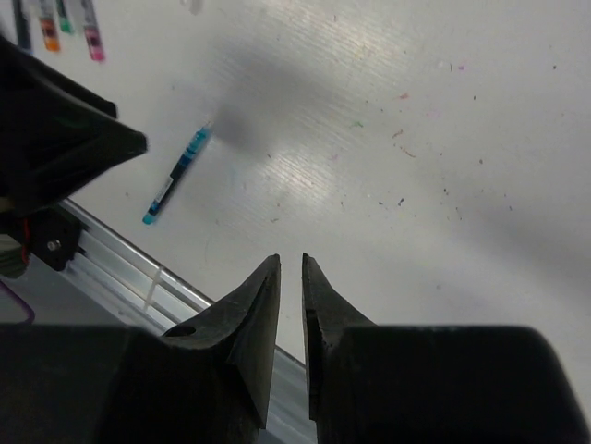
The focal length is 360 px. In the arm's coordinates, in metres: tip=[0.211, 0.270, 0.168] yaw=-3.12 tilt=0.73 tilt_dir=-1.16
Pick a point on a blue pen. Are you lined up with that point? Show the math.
Blue pen: pixel (199, 139)
Going straight down, the gripper lands at: (361, 203)
Gap right in the picture ~ -0.147 m
Gap up in the picture ~ 0.051 m
Picture right, in the arm's axes = (cos(yaw), sin(yaw)) = (cos(-3.12), sin(-3.12)) = (-1.000, -0.022)
Picture up, in the arm's axes = (-sin(yaw), cos(yaw)) = (0.022, -1.000)
Move = gap right * picture right + gap up * picture up = -0.147 * (-1.000, -0.022) + 0.051 * (0.022, -1.000) = (0.148, -0.048) m
Target = tip + move = (0.211, 0.270) + (0.148, -0.048) = (0.359, 0.222) m
Length of the move = sqrt(0.148**2 + (-0.048)**2) = 0.156 m
Lined up (within 0.02 m)? 0.156 >= 0.02, so no
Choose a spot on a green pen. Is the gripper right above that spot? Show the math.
Green pen: pixel (66, 27)
Going straight down, the gripper lands at: (361, 203)
Gap right in the picture ~ -0.284 m
Gap up in the picture ~ 0.157 m
Picture right, in the arm's axes = (cos(yaw), sin(yaw)) = (cos(-3.12), sin(-3.12)) = (-1.000, -0.022)
Picture up, in the arm's axes = (-sin(yaw), cos(yaw)) = (0.022, -1.000)
Move = gap right * picture right + gap up * picture up = -0.284 * (-1.000, -0.022) + 0.157 * (0.022, -1.000) = (0.287, -0.151) m
Target = tip + move = (0.211, 0.270) + (0.287, -0.151) = (0.498, 0.119) m
Length of the move = sqrt(0.287**2 + (-0.151)**2) = 0.324 m
Lined up (within 0.02 m)? 0.324 >= 0.02, so no
